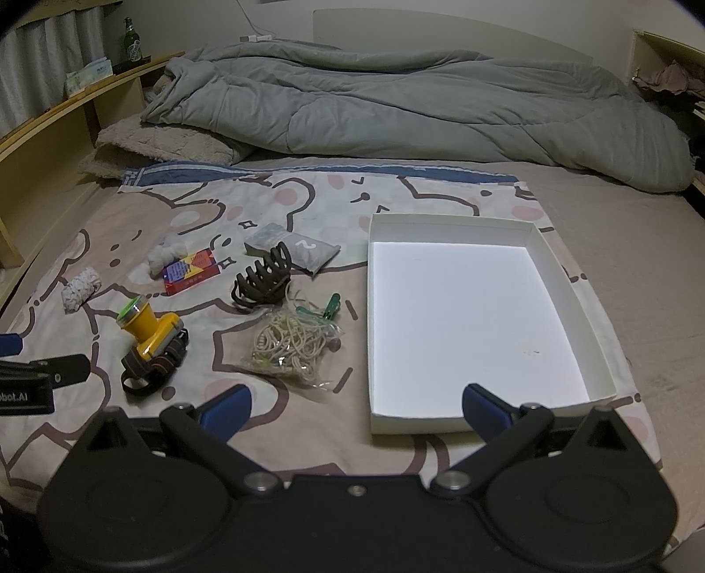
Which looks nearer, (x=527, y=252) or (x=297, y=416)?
(x=297, y=416)

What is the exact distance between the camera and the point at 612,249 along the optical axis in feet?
1.708

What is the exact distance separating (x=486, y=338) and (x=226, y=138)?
2.541ft

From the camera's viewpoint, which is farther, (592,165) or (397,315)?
(592,165)

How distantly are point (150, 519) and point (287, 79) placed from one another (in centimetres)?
99.3

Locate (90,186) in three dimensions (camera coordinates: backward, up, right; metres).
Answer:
(-0.668, 0.347, -0.784)

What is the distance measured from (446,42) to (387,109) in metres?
0.582

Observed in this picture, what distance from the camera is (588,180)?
727mm

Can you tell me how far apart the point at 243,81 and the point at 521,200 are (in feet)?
2.521

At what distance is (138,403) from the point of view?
0.966 feet

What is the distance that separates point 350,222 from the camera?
0.547m

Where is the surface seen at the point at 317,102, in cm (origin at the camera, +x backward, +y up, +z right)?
(-74.1, 53.5, -11.2)

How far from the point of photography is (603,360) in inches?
11.61

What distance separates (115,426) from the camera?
0.066 metres

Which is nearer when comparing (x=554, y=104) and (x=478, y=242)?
(x=478, y=242)

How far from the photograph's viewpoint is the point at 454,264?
47.1 centimetres

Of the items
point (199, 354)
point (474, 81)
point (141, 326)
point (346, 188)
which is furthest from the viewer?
point (474, 81)

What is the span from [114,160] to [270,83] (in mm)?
491

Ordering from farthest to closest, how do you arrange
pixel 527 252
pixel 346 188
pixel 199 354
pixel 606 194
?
pixel 606 194, pixel 346 188, pixel 527 252, pixel 199 354

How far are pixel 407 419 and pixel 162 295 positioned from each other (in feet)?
1.300

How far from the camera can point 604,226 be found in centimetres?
57.5

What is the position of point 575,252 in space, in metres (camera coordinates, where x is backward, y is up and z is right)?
(-0.514, 0.099, 0.405)

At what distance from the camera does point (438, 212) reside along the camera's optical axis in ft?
1.858
